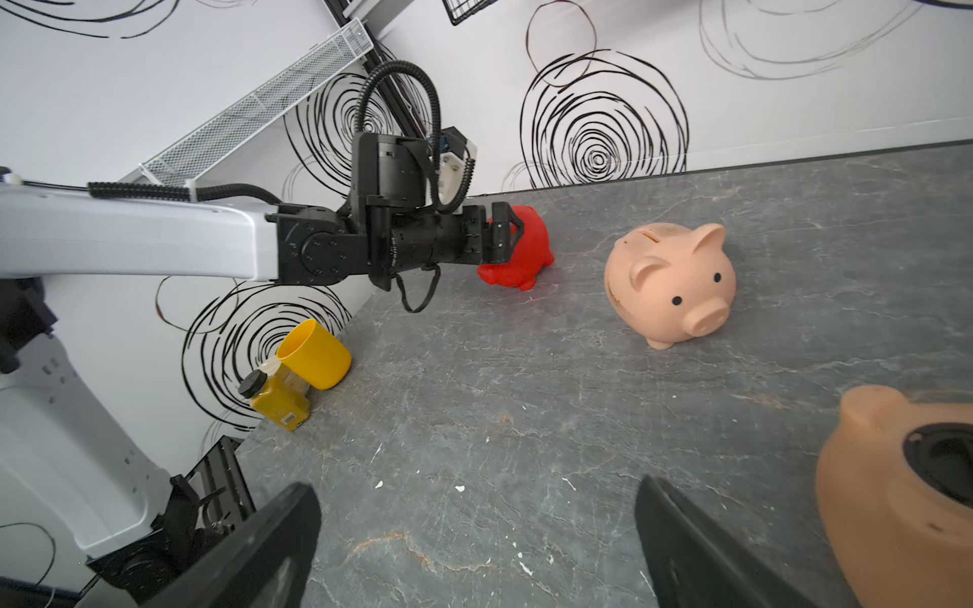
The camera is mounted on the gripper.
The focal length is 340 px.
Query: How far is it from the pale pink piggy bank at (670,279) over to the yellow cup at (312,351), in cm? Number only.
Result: 52
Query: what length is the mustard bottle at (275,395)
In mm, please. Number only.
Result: 109
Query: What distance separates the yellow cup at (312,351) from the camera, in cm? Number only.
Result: 55
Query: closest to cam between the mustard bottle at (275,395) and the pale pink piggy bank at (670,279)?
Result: pale pink piggy bank
